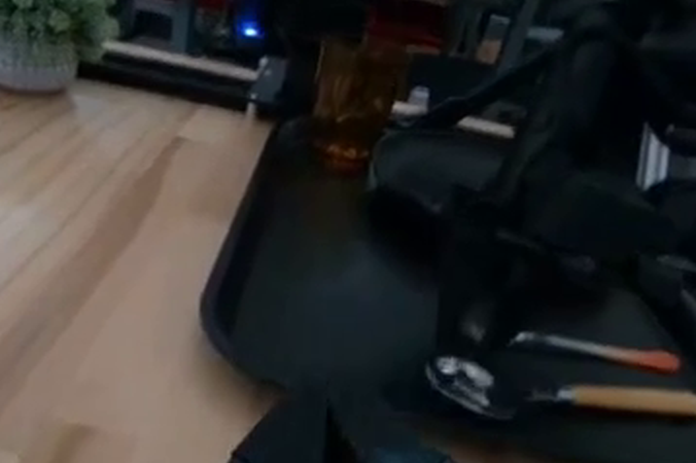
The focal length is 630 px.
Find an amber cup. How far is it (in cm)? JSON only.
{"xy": [362, 72], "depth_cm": 60.7}
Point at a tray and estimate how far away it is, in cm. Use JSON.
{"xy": [317, 306], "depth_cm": 41.5}
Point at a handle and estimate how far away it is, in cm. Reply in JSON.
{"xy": [677, 403], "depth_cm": 37.9}
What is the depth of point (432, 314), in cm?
43.2
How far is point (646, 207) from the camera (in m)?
0.300
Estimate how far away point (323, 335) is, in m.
0.388
